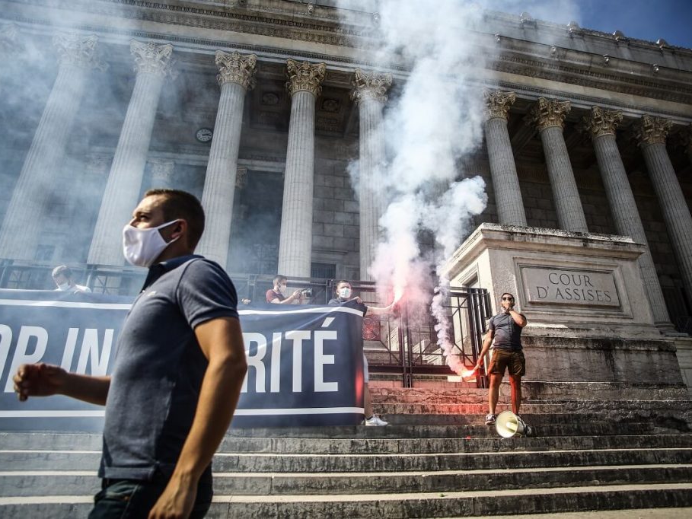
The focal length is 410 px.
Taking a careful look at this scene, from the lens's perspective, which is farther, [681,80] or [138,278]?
[681,80]

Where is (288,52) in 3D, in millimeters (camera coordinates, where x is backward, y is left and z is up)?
(-16593, 2307, 8379)

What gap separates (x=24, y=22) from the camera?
15.1 meters

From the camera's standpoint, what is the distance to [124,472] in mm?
1298

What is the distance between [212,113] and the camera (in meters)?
19.0

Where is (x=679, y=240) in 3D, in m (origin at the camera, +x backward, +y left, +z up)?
(-16.96, -13.85, 0.78)

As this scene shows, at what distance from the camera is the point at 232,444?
4.34 meters

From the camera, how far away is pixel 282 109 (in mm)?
19473

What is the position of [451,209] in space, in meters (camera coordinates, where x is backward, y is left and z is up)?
(-19.12, -4.90, 2.33)

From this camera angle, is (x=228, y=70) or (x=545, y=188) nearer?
(x=228, y=70)

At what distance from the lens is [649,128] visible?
1850cm

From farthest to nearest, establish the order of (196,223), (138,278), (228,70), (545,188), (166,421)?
(545,188)
(228,70)
(138,278)
(196,223)
(166,421)

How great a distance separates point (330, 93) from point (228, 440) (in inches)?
671

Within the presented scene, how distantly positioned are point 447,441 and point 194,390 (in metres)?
3.81

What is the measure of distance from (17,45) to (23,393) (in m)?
19.0

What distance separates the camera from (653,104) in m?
19.0

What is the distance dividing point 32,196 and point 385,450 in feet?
47.6

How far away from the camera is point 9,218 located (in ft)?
42.6

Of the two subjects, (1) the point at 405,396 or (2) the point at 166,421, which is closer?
(2) the point at 166,421

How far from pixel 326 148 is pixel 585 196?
1432 centimetres

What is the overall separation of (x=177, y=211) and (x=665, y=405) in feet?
24.3

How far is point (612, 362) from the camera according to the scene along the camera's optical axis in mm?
6726

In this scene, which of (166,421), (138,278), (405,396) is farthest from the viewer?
(138,278)
